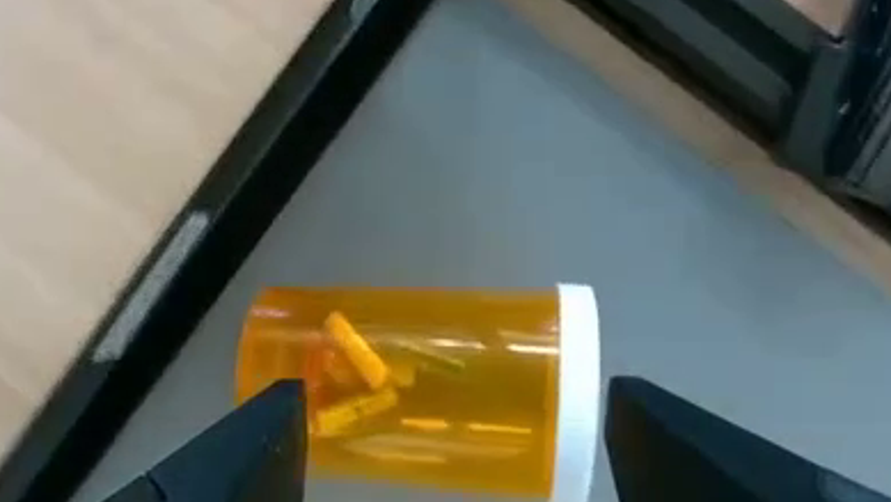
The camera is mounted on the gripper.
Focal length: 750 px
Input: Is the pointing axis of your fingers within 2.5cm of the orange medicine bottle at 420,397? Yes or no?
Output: Yes
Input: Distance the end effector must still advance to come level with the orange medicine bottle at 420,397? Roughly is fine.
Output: 2cm
